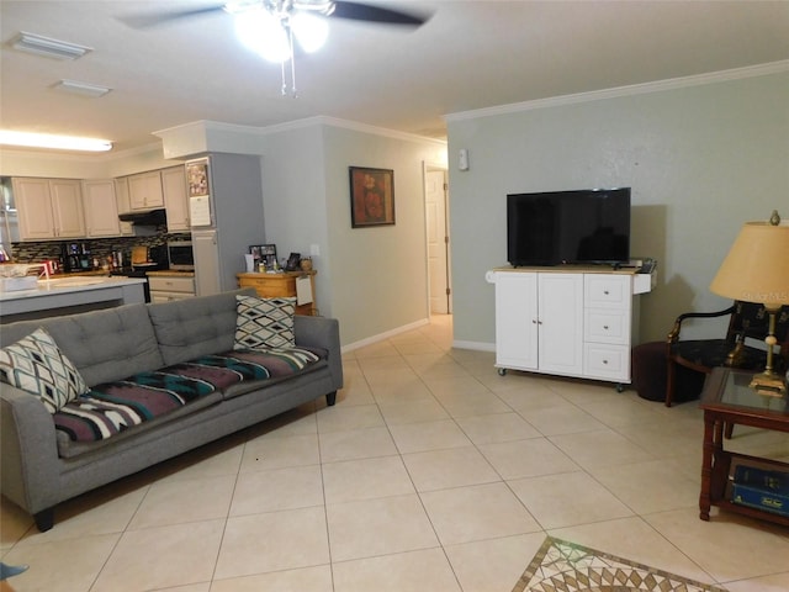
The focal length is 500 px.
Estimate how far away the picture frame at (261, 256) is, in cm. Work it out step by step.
Edges: (249, 253), (276, 253)
Actual size ≈ 28.9 cm
Size in the image = 276 - 249 = 27 px
Distance from the camera = focal length × actual size / size in the image = 500 × 28.9 / 27 = 535.2 cm
